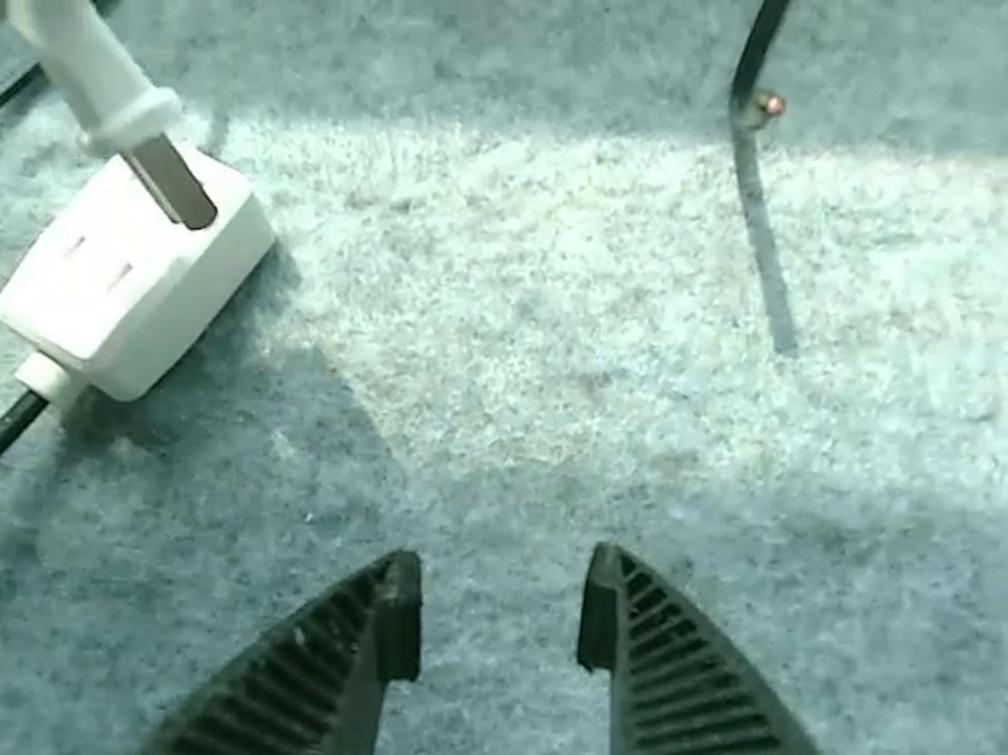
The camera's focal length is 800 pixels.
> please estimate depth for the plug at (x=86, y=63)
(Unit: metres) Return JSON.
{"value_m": 0.108}
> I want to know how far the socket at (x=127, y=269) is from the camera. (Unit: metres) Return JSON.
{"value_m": 0.149}
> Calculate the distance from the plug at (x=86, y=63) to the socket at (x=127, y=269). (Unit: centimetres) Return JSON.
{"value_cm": 4.7}
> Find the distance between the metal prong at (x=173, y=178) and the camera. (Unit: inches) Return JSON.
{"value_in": 4.9}
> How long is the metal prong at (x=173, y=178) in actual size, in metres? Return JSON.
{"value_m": 0.017}
